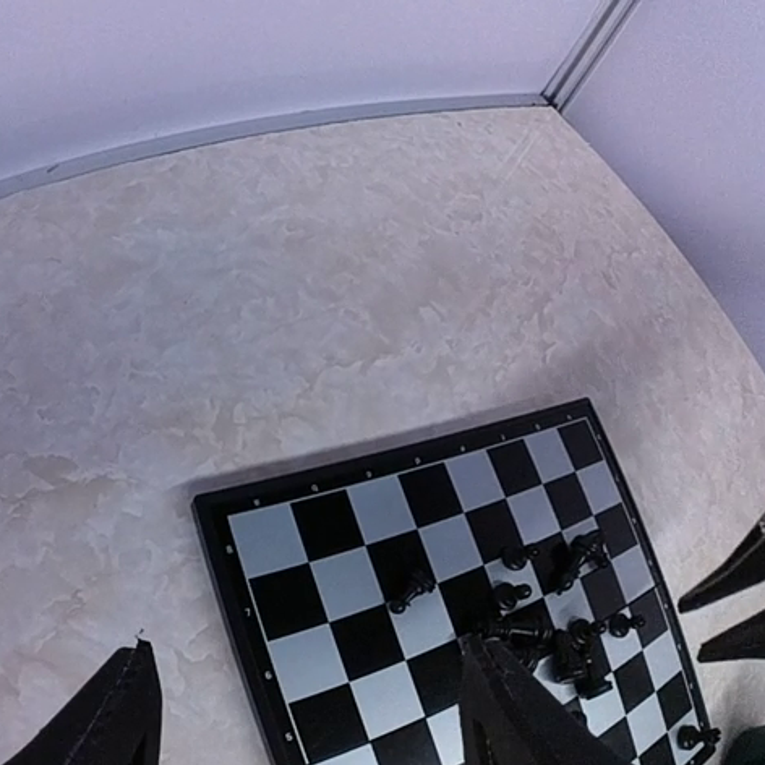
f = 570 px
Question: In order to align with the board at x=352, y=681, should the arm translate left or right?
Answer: Hmm, right.

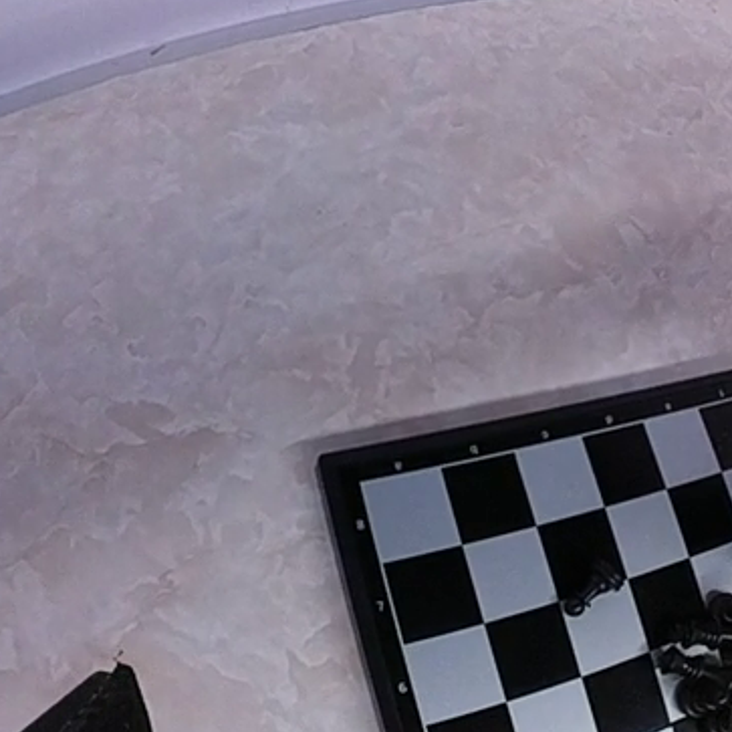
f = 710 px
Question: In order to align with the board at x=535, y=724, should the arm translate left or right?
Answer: Hmm, right.

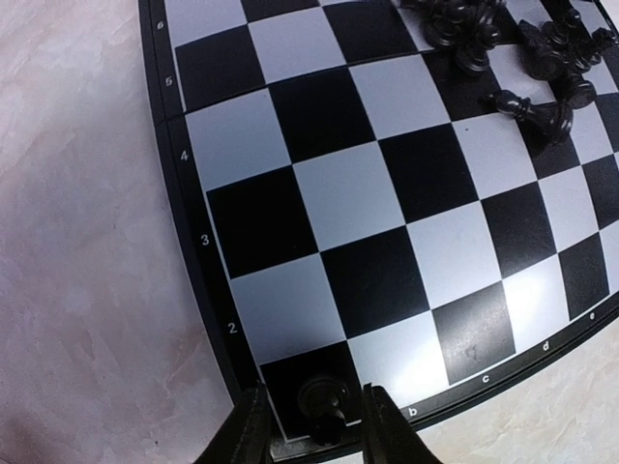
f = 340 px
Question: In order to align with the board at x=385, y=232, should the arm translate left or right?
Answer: Hmm, right.

